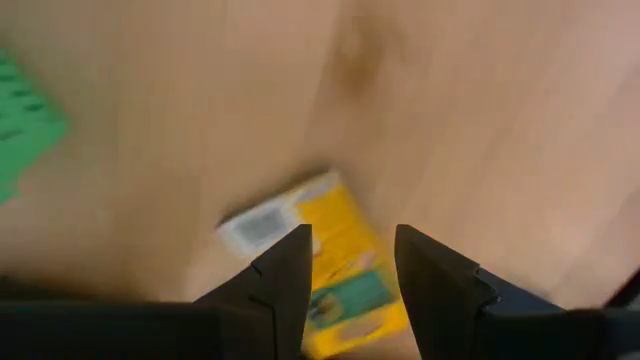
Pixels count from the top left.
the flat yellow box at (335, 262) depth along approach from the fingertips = 59mm
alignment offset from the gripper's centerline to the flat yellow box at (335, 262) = 3mm to the left; 49mm down
